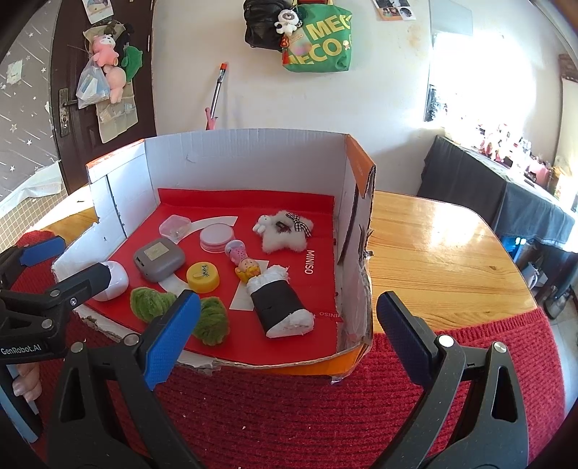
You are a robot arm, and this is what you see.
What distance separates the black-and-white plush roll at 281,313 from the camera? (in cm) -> 14.5 cm
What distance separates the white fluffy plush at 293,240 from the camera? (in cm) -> 22.3 cm
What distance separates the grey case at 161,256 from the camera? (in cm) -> 19.4 cm
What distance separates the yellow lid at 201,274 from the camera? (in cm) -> 18.5 cm
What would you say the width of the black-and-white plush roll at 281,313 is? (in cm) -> 3.2 cm
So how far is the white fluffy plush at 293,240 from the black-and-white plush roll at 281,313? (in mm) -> 94 mm
